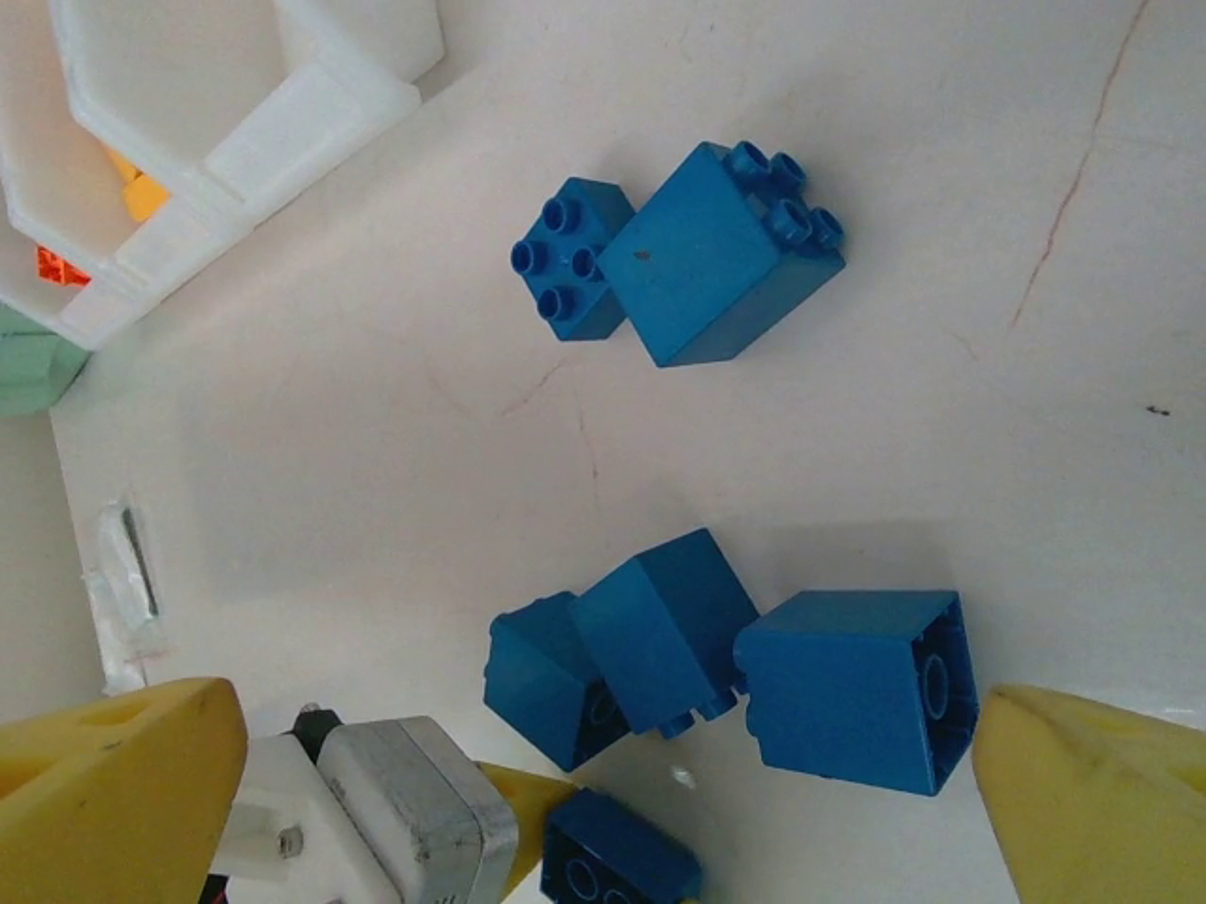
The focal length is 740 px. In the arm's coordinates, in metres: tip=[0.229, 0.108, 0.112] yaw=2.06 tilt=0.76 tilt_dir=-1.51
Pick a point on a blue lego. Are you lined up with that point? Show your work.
Blue lego: pixel (860, 673)
Going straight down, the gripper lands at: (897, 540)
Offset right in the picture ≈ 0.004 m
Offset up in the picture ≈ -0.019 m
Picture right, in the arm's axes = (cos(yaw), sin(yaw)) = (cos(2.06), sin(2.06)) = (-0.470, 0.883)
Picture up, in the arm's axes = (-sin(yaw), cos(yaw)) = (-0.883, -0.470)
Move = offset right * picture right + offset up * picture up = 0.004 * (-0.470, 0.883) + (-0.019) * (-0.883, -0.470) = (0.015, 0.012) m
Target = tip + move = (0.229, 0.108) + (0.015, 0.012) = (0.244, 0.120) m
Length of the move = sqrt(0.015^2 + 0.012^2) = 0.019 m
Lined up (within 0.02 m)? 0.019 < 0.02, so yes
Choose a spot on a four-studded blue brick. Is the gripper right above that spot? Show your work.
Four-studded blue brick: pixel (554, 258)
Going straight down, the gripper lands at: (897, 540)
Offset right in the picture ≈ -0.090 m
Offset up in the picture ≈ 0.065 m
Picture right, in the arm's axes = (cos(yaw), sin(yaw)) = (cos(2.06), sin(2.06)) = (-0.470, 0.883)
Picture up, in the arm's axes = (-sin(yaw), cos(yaw)) = (-0.883, -0.470)
Move = offset right * picture right + offset up * picture up = -0.090 * (-0.470, 0.883) + 0.065 * (-0.883, -0.470) = (-0.015, -0.110) m
Target = tip + move = (0.229, 0.108) + (-0.015, -0.110) = (0.214, -0.002) m
Length of the move = sqrt((-0.015)^2 + (-0.110)^2) = 0.111 m
Lined up (within 0.02 m)? 0.111 >= 0.02, so no
